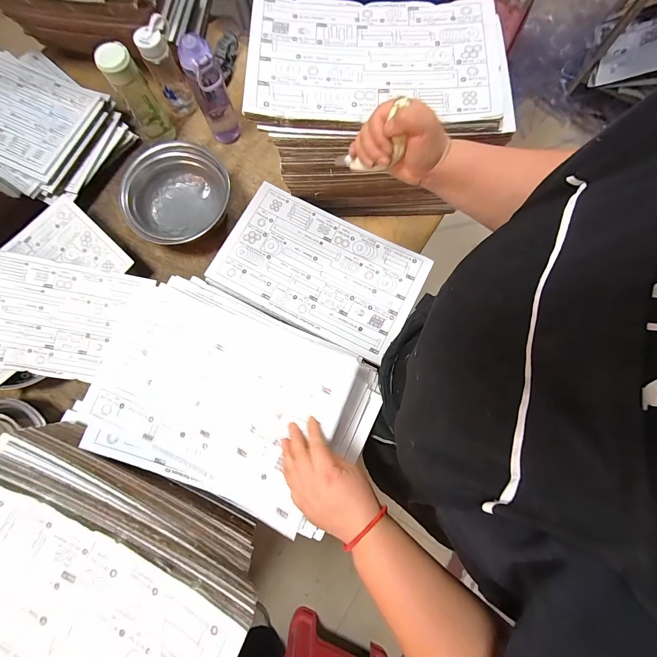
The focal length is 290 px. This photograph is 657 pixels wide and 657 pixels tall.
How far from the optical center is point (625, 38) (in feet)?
4.478

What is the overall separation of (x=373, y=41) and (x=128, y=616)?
2.829ft

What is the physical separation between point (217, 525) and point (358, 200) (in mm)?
666

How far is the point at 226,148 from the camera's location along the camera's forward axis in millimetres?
774

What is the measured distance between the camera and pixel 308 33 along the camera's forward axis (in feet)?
1.572

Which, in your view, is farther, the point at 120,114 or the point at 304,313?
the point at 120,114

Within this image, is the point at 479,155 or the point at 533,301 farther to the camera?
the point at 479,155

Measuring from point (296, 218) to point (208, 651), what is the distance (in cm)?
66.1

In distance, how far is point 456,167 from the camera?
1.161 feet

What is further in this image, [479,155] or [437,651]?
[479,155]

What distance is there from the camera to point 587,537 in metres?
0.122

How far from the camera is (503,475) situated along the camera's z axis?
17.3 cm

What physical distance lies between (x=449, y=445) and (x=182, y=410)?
39.6cm

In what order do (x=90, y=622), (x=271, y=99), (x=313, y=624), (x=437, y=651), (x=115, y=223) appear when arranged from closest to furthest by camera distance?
(x=437, y=651)
(x=90, y=622)
(x=271, y=99)
(x=115, y=223)
(x=313, y=624)

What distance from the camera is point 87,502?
1.257ft

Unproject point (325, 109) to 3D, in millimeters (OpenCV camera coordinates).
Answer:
(-5, -340, 456)

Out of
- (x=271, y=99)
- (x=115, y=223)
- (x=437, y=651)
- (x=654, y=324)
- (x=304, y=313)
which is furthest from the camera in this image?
(x=115, y=223)

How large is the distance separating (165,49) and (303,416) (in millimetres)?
881

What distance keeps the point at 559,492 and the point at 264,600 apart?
150.4 cm

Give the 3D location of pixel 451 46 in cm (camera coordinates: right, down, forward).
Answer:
(19.8, -45.6, 47.4)

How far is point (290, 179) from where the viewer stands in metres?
0.569

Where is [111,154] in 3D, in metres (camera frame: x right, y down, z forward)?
(-0.554, -0.446, 0.750)

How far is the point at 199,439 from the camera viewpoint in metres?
0.436
